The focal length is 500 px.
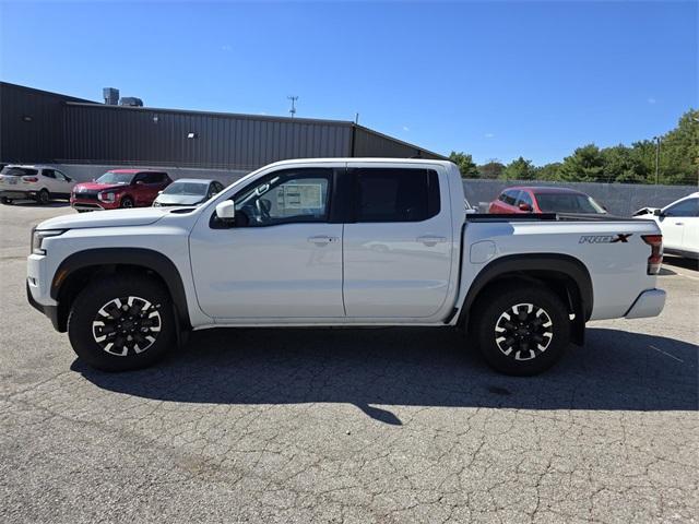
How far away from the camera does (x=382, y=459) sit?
3174 mm

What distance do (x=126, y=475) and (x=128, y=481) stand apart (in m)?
0.08

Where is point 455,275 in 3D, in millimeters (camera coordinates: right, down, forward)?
(933, 120, 4422)

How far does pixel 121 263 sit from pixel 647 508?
4088 mm

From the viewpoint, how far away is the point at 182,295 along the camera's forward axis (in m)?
4.34

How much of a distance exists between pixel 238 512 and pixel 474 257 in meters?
2.78

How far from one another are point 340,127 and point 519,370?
26.1 m

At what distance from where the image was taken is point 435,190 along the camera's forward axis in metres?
4.52

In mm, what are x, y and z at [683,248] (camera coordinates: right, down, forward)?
(7252, -297, 10969)

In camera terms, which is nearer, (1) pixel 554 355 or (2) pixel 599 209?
(1) pixel 554 355

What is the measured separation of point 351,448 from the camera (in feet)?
10.8

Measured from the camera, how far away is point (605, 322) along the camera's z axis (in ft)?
21.1

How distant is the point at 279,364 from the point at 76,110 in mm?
33654

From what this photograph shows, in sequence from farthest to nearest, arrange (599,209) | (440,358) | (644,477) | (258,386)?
(599,209), (440,358), (258,386), (644,477)

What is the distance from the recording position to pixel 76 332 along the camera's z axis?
427 centimetres

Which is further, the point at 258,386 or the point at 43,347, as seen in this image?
the point at 43,347

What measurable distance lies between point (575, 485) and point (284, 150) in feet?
92.5

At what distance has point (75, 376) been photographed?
4332 millimetres

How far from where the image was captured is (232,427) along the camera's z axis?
3.53 m

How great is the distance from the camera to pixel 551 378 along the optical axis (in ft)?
14.9

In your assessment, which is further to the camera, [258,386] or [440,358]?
[440,358]

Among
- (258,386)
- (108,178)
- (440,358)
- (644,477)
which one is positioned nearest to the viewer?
(644,477)

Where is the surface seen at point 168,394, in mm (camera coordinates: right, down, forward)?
(-1440, 1057, 4020)
